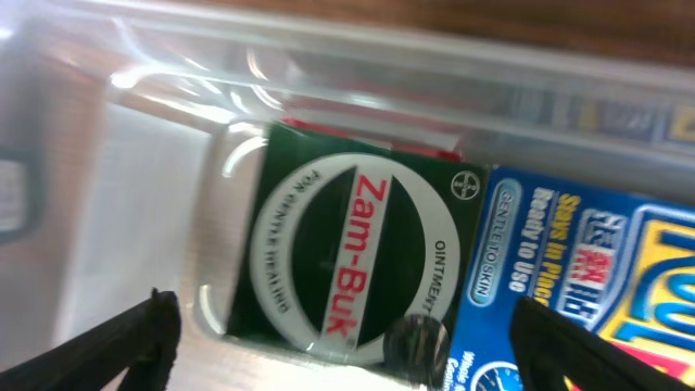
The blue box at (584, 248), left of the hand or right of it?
right
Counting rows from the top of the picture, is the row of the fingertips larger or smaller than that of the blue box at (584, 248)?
larger
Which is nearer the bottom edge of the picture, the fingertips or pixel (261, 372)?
pixel (261, 372)
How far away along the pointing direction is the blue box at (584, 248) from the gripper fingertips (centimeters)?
2.7 centimeters
